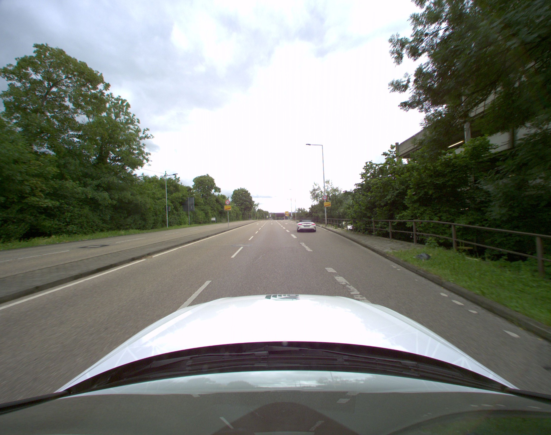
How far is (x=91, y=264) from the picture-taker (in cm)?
633

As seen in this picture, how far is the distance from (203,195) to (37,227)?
41261mm

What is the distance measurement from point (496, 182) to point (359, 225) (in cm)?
903

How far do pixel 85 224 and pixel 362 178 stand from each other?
21.3 metres

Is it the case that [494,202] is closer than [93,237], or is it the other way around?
[494,202]

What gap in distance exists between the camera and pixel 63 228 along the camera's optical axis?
49.2ft

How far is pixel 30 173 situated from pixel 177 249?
10216mm

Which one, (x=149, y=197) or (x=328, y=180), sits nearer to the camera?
(x=149, y=197)

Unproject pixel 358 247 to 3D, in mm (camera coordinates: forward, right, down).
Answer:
(9980, 3811, 1483)

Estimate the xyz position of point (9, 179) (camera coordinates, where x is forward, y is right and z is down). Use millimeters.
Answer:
(11241, -14706, -1977)

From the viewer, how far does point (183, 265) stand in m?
6.58

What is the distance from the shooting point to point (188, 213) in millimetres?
39188

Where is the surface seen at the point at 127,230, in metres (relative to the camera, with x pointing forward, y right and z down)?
(21.64, -15.99, 1.45)

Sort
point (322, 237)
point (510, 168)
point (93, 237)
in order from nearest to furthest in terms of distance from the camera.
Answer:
point (510, 168) → point (322, 237) → point (93, 237)

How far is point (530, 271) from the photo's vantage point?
4.61 m

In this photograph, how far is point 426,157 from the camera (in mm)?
7799

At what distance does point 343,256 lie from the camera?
784 cm

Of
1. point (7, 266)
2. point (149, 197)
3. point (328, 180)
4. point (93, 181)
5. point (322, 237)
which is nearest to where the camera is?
point (7, 266)

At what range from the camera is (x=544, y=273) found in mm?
5063

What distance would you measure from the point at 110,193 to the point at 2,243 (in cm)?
773

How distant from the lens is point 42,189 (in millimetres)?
13120

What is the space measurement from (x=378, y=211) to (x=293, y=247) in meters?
5.66

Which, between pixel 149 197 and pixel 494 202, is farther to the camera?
pixel 149 197
